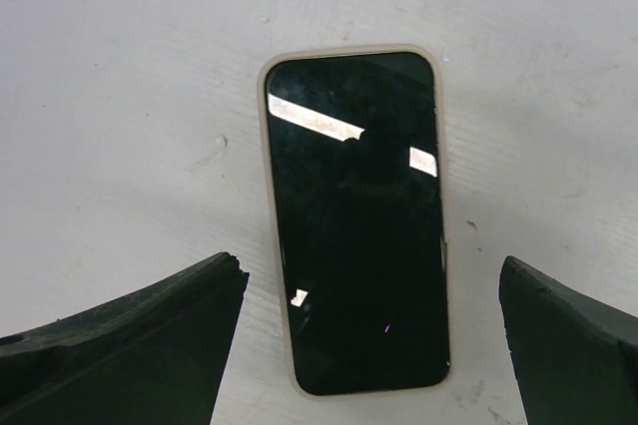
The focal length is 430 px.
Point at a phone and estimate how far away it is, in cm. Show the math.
Location: (350, 128)
Endpoints: (345, 54), (373, 391)
Apparent span = √((373 - 345)² + (391 - 54)²) = 338 px
Real span ≈ 14.6 cm
Distance = focal length · real span / apparent span = 430 · 14.6 / 338 = 18.6 cm
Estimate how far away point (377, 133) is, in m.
0.179
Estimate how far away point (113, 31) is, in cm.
18.5
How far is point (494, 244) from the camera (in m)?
0.197
